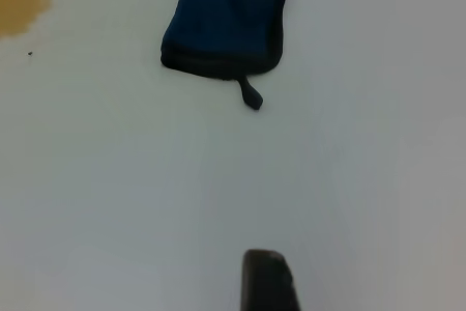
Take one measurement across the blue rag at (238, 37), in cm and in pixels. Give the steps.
True size ≈ 10.6 cm
Endpoints: (174, 15), (282, 52)
Size in the image = √((282 - 174)² + (52 - 15)²) = 114 px
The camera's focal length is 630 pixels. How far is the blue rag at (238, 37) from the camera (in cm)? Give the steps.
Distance = focal length · true size / size in the image = 630 · 10.6 / 114 = 58.6 cm
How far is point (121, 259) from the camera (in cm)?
48.4
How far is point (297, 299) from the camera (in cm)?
46.7
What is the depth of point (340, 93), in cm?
56.1
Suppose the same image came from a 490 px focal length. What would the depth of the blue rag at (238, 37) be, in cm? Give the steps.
Distance = focal length · true size / size in the image = 490 · 10.6 / 114 = 45.6 cm
